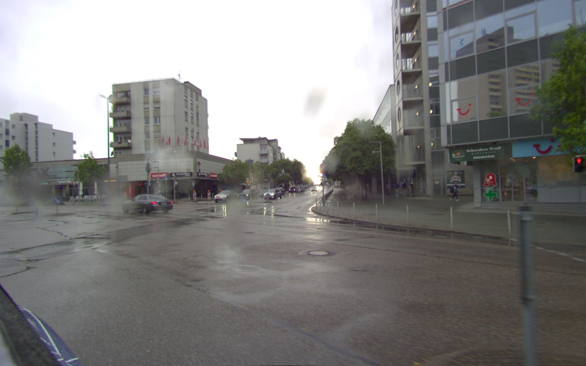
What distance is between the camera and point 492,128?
19.3m

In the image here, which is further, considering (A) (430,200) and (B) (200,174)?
(B) (200,174)

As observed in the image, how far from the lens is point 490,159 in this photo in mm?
19606

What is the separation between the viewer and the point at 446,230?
12.9 metres

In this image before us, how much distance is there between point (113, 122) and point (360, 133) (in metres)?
52.6

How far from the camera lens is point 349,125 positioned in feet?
134

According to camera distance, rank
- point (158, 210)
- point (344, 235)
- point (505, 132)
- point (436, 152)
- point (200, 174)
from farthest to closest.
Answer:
1. point (200, 174)
2. point (436, 152)
3. point (158, 210)
4. point (505, 132)
5. point (344, 235)

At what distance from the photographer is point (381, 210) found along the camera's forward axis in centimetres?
2411

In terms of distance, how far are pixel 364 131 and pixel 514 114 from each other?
20.6 metres

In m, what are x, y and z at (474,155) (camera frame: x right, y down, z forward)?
(12.32, -1.71, 20.18)

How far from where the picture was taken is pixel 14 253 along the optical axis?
8.04 metres

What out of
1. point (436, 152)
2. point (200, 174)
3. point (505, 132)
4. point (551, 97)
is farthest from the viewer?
point (200, 174)

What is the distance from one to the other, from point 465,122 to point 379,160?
1580cm

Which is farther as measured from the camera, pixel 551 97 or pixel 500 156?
pixel 500 156

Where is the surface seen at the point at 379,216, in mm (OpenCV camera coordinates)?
(5875, 2133, 19583)

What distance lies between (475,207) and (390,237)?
1415 cm

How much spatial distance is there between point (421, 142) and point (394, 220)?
24.9 m

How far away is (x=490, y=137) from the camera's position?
19396mm

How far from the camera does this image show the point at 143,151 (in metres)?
62.2

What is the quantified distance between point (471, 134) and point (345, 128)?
22.9 m

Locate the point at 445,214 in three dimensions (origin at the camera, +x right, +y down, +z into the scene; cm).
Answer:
(1012, 202, 1967)

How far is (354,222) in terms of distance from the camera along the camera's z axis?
1731 cm

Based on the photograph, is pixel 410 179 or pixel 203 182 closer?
pixel 410 179
